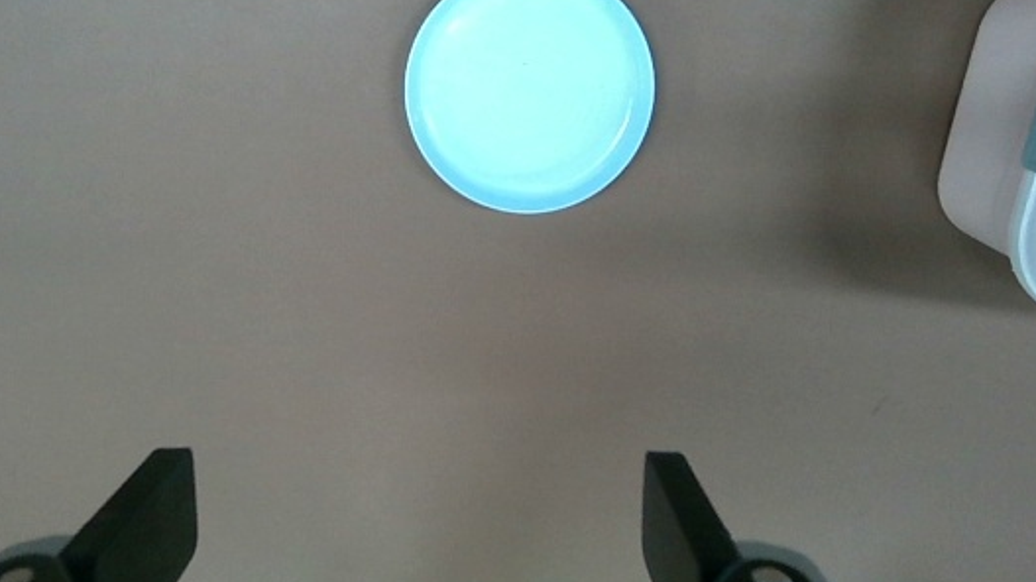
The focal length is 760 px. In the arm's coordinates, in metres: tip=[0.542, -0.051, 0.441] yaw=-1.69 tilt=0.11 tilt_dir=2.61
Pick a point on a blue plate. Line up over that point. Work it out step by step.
Blue plate: at (527, 85)
Where the gripper would land: (478, 180)
Gap right in the image: about 0.039 m
Gap up in the image: about 0.072 m
Image right, in the arm's axes = (cos(yaw), sin(yaw)) = (cos(-1.69), sin(-1.69)) = (-0.119, -0.993)
Image up, in the arm's axes = (-sin(yaw), cos(yaw)) = (0.993, -0.119)
Move = gap right * image right + gap up * image up = 0.039 * (-0.119, -0.993) + 0.072 * (0.993, -0.119) = (0.067, -0.047) m
Target = tip + move = (0.542, -0.051) + (0.067, -0.047) = (0.609, -0.098) m
Length of the move = sqrt(0.067^2 + (-0.047)^2) = 0.082 m
Lined up before moving (within 0.02 m)? 0.082 >= 0.02, so no
